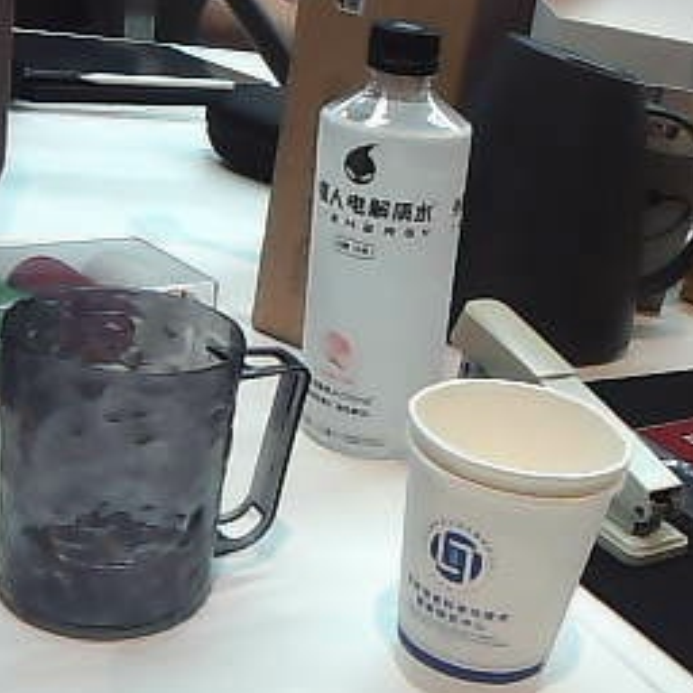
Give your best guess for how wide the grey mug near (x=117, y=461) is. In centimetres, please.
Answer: 10.0 centimetres
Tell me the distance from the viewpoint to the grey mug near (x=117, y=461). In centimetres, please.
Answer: 38.4 centimetres
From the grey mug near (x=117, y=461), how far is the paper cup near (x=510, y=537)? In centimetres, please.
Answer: 12.5 centimetres
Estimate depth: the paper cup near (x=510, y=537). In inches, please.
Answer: 15.2 inches
